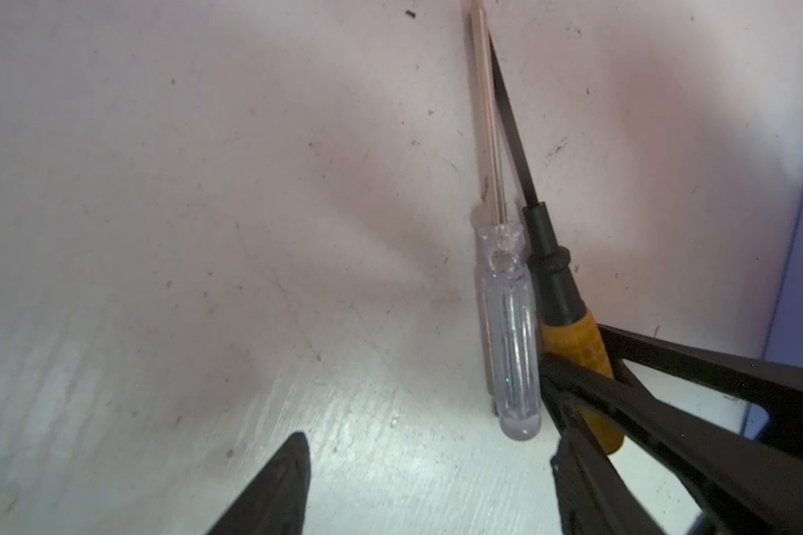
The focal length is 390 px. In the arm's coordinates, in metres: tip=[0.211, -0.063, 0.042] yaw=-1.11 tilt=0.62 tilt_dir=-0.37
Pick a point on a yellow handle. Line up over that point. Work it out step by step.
Yellow handle: pixel (574, 340)
Where the gripper would land: (375, 397)
Offset right in the picture ≈ 0.070 m
Offset up in the picture ≈ 0.012 m
Picture right, in the arm's axes = (cos(yaw), sin(yaw)) = (cos(-1.11), sin(-1.11)) = (0.445, -0.896)
Picture up, in the arm's axes = (-sin(yaw), cos(yaw)) = (0.896, 0.445)
Move = offset right × picture right + offset up × picture up = 0.070 × (0.445, -0.896) + 0.012 × (0.896, 0.445) = (0.042, -0.057) m
Target = tip + move = (0.211, -0.063) + (0.042, -0.057) = (0.253, -0.120) m
Length of the move = √(0.042² + (-0.057)²) = 0.071 m
Lined up before the move (within 0.02 m)? 0.071 ≥ 0.02, so no
